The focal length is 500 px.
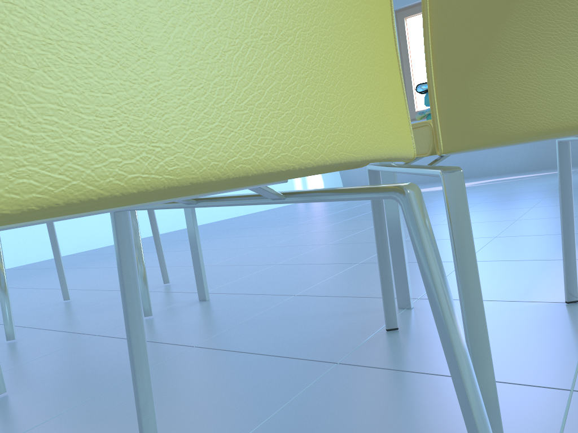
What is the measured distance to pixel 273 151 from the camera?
8.0 inches

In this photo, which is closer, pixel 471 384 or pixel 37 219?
pixel 37 219

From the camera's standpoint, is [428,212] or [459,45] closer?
[459,45]

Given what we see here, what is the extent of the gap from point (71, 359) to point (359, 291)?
71 centimetres

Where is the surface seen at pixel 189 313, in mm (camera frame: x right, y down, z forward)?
(-270, 262, 1356)

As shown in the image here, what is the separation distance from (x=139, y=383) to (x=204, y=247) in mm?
2138

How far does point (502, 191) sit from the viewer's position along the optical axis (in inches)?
134

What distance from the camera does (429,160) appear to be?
18.5ft

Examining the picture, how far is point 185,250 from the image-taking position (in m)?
2.77

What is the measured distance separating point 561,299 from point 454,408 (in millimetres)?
506

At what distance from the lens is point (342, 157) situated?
0.82 feet

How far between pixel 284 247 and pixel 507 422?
173 centimetres

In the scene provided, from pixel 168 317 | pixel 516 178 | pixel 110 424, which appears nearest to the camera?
pixel 110 424

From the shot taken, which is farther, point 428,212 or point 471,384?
point 428,212

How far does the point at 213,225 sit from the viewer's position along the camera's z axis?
414 cm

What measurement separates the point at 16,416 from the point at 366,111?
2.76 ft

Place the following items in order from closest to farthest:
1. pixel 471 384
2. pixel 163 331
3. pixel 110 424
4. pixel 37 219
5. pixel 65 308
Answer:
1. pixel 37 219
2. pixel 471 384
3. pixel 110 424
4. pixel 163 331
5. pixel 65 308

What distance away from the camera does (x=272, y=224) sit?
3.52 m

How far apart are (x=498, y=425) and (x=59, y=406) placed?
0.70 meters

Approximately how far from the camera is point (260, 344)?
1.01m

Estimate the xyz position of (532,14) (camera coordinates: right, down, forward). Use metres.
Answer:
(0.25, -0.21, 0.52)

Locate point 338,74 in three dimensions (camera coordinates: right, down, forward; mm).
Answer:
(26, -73, 256)

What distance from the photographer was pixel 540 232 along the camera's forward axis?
1767 millimetres
